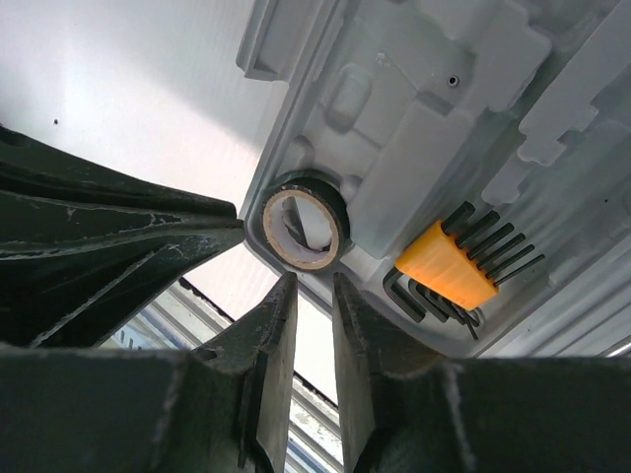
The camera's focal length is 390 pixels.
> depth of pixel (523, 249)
13.7 cm
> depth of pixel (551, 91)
10.9 cm
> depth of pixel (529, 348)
14.0 cm
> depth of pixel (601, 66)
10.2 cm
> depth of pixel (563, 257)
13.0 cm
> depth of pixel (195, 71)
19.3 cm
